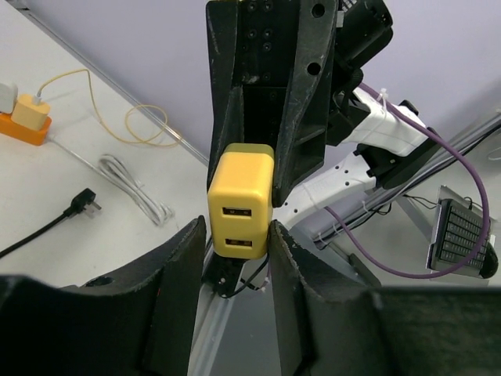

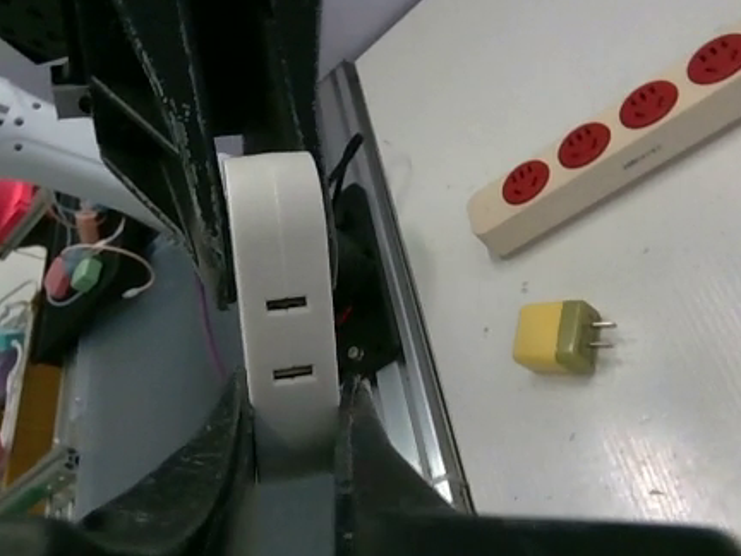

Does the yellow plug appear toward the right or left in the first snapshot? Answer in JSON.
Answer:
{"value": "left"}
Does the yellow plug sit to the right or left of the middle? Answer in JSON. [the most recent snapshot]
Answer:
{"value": "right"}
